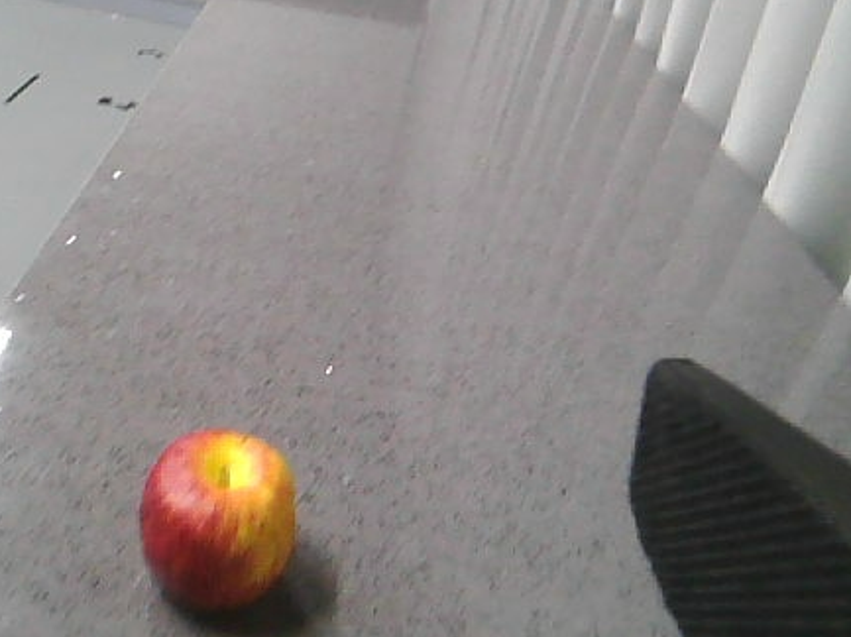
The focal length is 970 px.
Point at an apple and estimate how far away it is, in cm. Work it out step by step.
Location: (219, 492)
Edge pixels: (217, 431), (217, 608)
Apparent size = 608 - 431 = 177 px
True size: about 7.6 cm
Depth = focal length * true size / apparent size = 970 * 7.6 / 177 = 41.6 cm
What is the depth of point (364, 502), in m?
0.525
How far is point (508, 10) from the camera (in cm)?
161.4
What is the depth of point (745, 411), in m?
0.104
